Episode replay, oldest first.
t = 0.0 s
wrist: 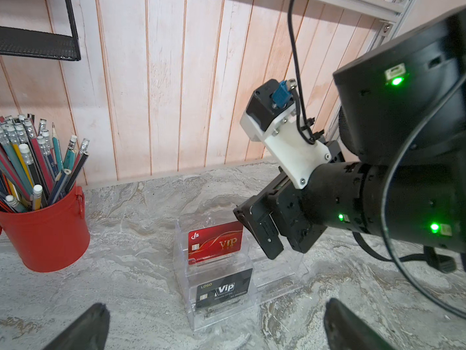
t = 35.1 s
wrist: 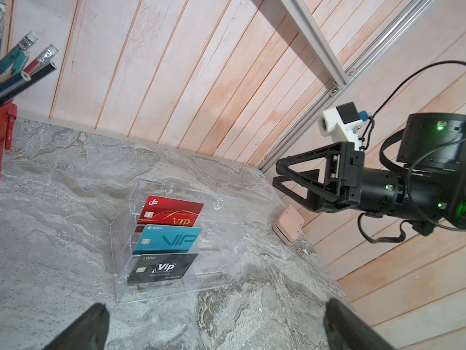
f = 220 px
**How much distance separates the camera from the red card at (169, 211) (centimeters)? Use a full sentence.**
From the lens, the red card at (169, 211) is about 27.9 centimetres away.

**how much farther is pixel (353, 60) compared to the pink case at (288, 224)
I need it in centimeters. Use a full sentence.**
The depth of pixel (353, 60) minus the depth of the pink case at (288, 224) comes out to 10.2 centimetres.

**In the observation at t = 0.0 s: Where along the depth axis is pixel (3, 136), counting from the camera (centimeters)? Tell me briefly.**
The distance between the lens and pixel (3, 136) is 21.4 centimetres.

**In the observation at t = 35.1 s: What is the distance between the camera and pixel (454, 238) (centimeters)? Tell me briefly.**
From the lens, pixel (454, 238) is about 58.0 centimetres away.

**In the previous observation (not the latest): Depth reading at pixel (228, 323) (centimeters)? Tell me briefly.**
Looking through the camera, pixel (228, 323) is about 29.7 centimetres away.

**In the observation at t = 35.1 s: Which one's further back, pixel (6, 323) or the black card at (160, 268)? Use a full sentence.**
Between pixel (6, 323) and the black card at (160, 268), the more distant from the lens is the black card at (160, 268).

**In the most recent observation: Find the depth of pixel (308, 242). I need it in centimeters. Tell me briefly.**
Pixel (308, 242) has a depth from the camera of 69.2 centimetres.

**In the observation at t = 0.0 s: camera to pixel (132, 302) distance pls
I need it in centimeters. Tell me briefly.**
Looking through the camera, pixel (132, 302) is about 28.7 centimetres away.

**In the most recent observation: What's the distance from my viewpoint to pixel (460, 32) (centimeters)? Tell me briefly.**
In camera coordinates, pixel (460, 32) has a depth of 61.5 centimetres.

